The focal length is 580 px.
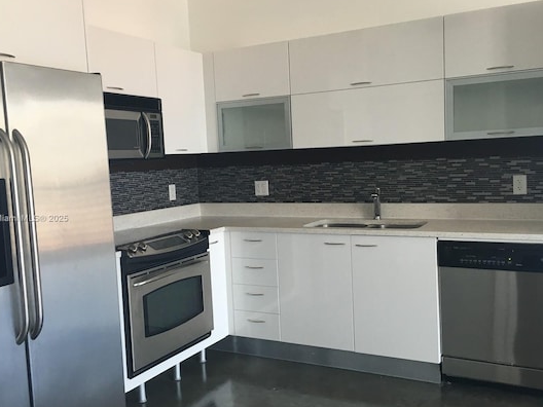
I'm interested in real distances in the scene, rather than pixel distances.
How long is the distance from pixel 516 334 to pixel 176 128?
95.3 inches

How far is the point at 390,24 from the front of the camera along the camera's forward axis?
3.69 m

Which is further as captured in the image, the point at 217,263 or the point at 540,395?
the point at 217,263

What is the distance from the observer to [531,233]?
3.02 meters

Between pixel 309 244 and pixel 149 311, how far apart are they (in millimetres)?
1055

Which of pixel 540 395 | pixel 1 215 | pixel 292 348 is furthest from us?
pixel 292 348

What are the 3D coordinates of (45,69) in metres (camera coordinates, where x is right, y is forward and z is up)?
(-0.88, 2.29, 0.53)

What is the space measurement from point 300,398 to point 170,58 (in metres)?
2.30

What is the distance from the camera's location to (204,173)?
4.65 meters

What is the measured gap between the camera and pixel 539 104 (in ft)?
10.6

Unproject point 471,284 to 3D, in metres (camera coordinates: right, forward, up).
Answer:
(1.09, 3.18, -0.44)

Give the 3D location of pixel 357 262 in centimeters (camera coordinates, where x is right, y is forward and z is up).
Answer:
(51, 345, -35)

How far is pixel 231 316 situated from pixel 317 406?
1.00 m

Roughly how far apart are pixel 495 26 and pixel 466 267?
1340 millimetres

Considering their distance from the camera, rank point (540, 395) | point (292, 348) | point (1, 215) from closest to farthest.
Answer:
point (1, 215) → point (540, 395) → point (292, 348)

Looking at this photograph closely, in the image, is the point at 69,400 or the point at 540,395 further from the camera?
the point at 540,395

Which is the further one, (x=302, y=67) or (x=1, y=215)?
(x=302, y=67)

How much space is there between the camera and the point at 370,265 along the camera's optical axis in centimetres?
341

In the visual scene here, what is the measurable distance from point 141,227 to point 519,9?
2.67 m

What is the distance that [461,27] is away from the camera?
11.0 feet

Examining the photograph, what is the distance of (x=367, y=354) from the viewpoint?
3513mm

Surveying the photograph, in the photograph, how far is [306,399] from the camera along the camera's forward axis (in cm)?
321

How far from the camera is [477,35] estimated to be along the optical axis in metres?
3.30
